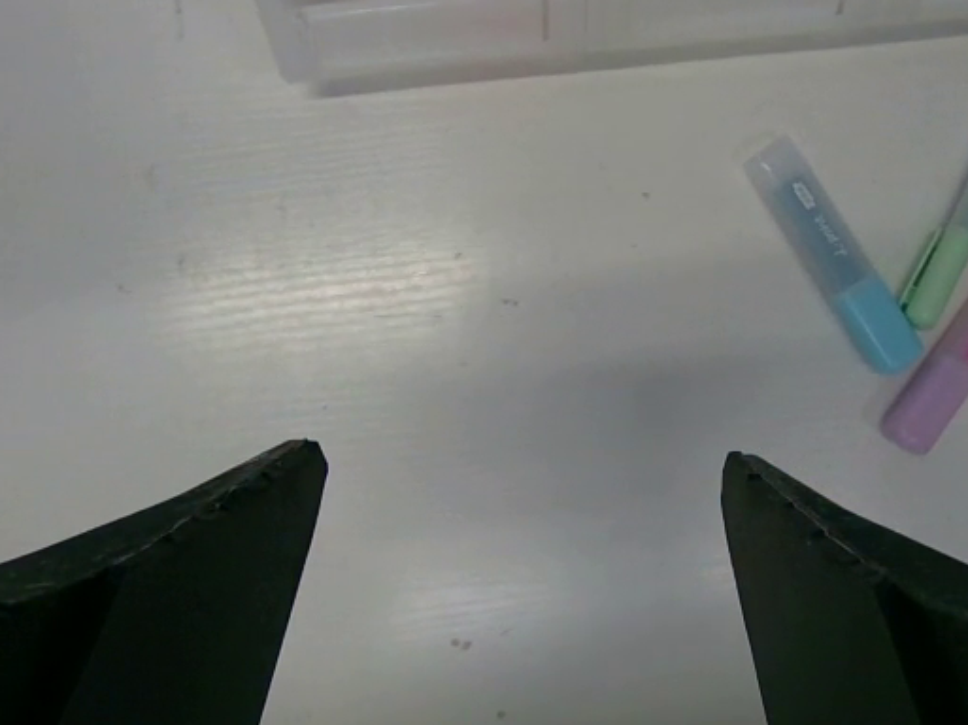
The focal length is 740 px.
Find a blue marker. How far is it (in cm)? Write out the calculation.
Pixel: (784, 180)
Endpoints: (764, 149), (905, 369)
Apparent size = sqrt((905 - 764)^2 + (369 - 149)^2) = 261 px
Real size: about 11.7 cm
Distance from the camera = focal length * real size / apparent size = 740 * 11.7 / 261 = 33.2 cm
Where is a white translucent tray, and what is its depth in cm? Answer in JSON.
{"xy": [361, 6], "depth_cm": 26.9}
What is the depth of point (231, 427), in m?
0.325
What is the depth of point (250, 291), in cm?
31.9
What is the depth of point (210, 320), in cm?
31.9
